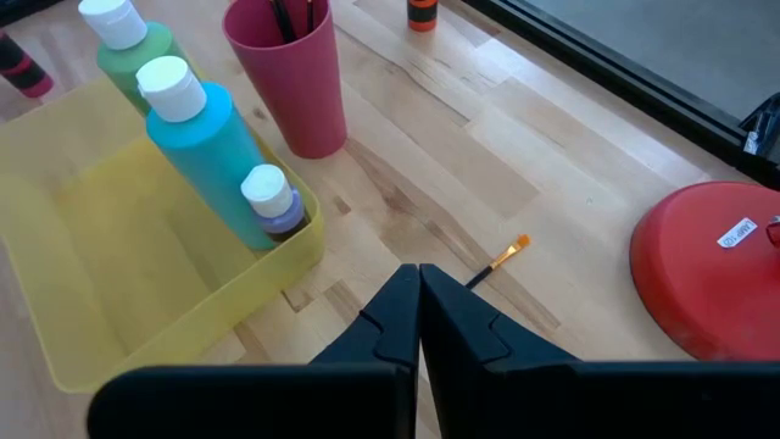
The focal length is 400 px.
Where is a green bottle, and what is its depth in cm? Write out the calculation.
Location: (139, 42)
Opposite edges: (101, 68), (153, 22)
Span in the image = sqrt((153 - 101)^2 + (68 - 22)^2) = 69 px
Real span: about 4.4 cm
Distance = focal length * real span / span in the image = 400 * 4.4 / 69 = 25.5 cm
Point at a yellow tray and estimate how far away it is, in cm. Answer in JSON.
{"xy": [141, 279], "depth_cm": 32.3}
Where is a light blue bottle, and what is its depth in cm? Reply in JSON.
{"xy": [196, 127], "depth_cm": 21.0}
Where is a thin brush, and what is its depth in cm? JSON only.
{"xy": [524, 242], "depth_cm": 31.5}
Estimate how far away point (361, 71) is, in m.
0.42
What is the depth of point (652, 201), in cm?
32.4
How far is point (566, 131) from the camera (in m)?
0.37
